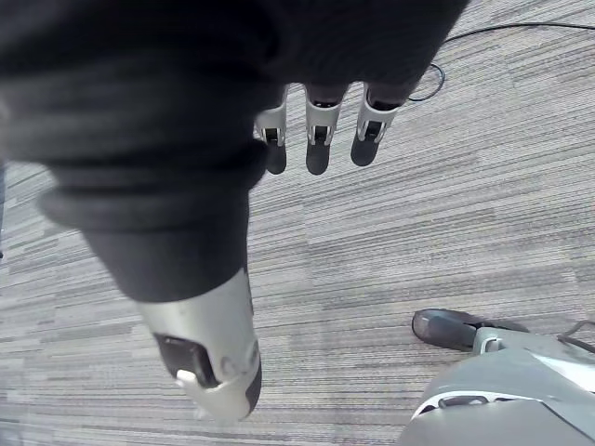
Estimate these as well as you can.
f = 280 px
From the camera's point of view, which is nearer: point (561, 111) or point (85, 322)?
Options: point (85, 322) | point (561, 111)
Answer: point (561, 111)
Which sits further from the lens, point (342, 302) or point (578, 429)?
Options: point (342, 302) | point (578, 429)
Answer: point (342, 302)
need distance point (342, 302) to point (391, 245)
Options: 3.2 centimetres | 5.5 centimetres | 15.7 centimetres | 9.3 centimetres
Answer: 15.7 centimetres
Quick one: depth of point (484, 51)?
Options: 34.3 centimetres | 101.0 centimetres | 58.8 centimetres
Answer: 58.8 centimetres
